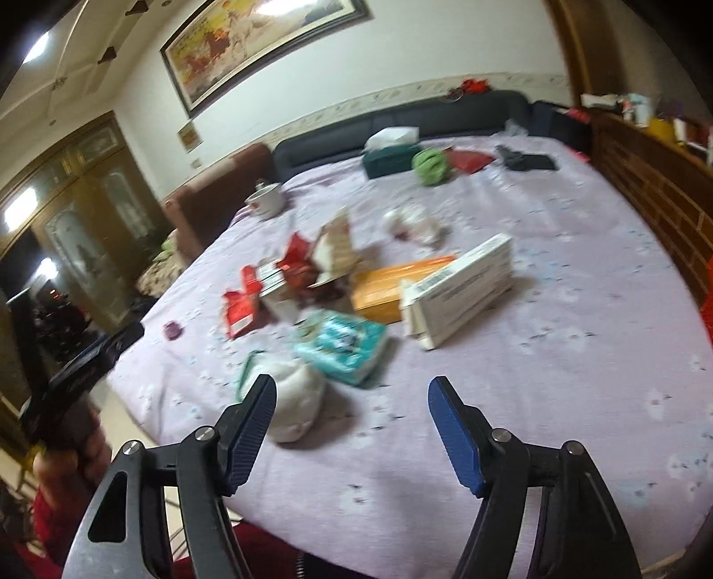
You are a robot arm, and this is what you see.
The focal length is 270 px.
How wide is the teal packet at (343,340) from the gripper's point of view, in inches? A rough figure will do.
2 in.

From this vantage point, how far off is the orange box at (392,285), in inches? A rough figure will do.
10 in.

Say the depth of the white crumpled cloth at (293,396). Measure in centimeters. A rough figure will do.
18 cm.

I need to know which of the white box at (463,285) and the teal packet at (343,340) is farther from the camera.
The teal packet.

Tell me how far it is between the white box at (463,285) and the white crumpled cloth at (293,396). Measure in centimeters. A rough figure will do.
15 cm.

